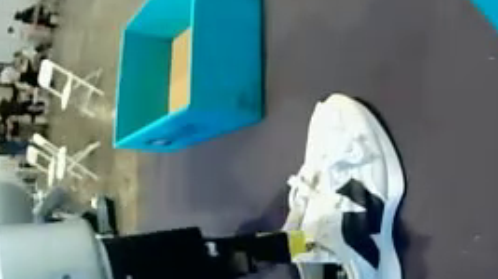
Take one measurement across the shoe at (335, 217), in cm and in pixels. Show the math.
Real size ≈ 12.2 cm
Edge pixels: (288, 217), (394, 219)
Size in pixels = √((394 - 288)² + (219 - 217)²) = 106 px
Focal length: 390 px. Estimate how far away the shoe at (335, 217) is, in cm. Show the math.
Depth = focal length × real size / size in pixels = 390 × 12.2 / 106 = 44.9 cm
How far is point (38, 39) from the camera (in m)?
6.155
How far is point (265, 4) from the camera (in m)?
0.648
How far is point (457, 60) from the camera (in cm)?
38.4
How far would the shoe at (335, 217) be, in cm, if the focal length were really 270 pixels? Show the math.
Depth = focal length × real size / size in pixels = 270 × 12.2 / 106 = 31.1 cm
